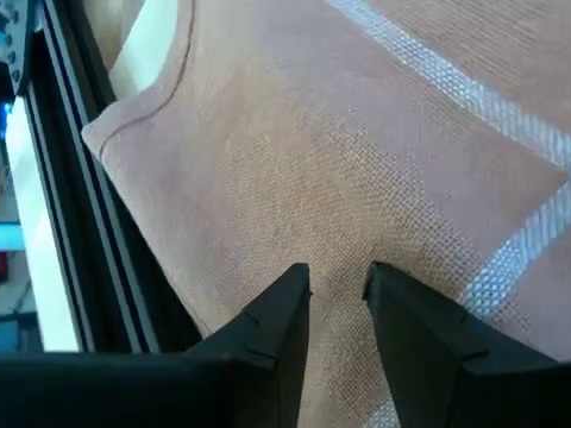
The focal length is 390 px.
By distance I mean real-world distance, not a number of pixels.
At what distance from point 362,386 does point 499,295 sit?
0.147 ft

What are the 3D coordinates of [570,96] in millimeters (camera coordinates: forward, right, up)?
(76, 57, 24)

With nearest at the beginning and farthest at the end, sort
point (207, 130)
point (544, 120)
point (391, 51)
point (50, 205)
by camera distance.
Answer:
point (544, 120), point (391, 51), point (207, 130), point (50, 205)

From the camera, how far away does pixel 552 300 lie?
0.250ft

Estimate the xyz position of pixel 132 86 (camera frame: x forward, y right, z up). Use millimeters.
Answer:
(207, -82, 68)

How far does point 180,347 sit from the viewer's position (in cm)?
15.8

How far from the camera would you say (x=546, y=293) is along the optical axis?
0.252 feet

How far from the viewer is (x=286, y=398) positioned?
68 mm

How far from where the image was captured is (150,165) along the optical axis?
178mm

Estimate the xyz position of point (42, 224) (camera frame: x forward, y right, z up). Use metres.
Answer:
(0.297, -0.186, -0.008)

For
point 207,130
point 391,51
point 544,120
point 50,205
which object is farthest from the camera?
point 50,205

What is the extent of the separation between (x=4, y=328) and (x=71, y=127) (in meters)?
2.019

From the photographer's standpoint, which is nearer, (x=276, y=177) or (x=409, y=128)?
(x=409, y=128)

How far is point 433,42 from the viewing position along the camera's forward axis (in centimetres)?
9.5

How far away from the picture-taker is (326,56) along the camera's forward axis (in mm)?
116

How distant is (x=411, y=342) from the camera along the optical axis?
2.95 inches

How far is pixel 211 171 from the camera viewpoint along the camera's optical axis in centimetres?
15.4

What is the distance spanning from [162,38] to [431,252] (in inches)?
6.39

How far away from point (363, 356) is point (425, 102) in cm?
6.9

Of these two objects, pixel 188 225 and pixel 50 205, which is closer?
pixel 188 225

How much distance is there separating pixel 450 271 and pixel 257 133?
79 mm

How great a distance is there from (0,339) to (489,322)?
2.192 metres

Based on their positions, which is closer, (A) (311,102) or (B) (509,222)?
(B) (509,222)
